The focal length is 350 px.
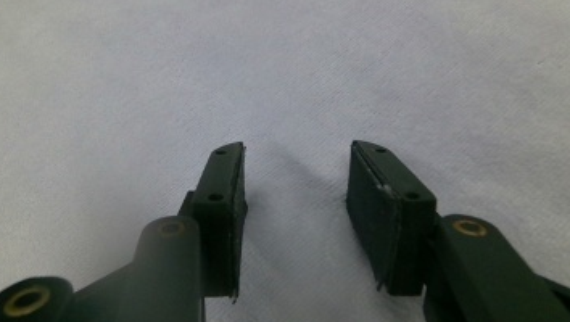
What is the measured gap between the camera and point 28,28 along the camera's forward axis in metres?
0.211

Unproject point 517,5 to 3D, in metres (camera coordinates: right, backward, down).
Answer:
(0.096, -0.148, -0.065)

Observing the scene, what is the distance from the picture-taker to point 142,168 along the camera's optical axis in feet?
0.510

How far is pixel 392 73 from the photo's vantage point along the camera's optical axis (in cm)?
14.8

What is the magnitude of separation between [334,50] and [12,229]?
0.170m

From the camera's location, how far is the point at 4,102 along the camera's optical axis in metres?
0.190

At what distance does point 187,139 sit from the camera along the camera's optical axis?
0.512 ft

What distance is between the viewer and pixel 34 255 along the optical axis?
0.149 meters

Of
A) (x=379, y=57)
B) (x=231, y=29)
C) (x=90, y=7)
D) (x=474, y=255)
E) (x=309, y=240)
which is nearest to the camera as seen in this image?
(x=474, y=255)

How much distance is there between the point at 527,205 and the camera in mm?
121

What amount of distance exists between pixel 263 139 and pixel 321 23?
6.4 centimetres

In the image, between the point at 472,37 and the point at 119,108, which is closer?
the point at 472,37

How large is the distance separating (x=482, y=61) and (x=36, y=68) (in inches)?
9.09

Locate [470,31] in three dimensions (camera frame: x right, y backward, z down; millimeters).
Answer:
(77, -148, -54)

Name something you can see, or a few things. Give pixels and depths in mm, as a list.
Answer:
- cloth (329, 41): 160 mm

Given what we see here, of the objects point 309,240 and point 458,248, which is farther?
point 309,240

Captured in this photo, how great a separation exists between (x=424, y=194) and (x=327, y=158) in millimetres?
68

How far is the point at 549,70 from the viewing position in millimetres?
136
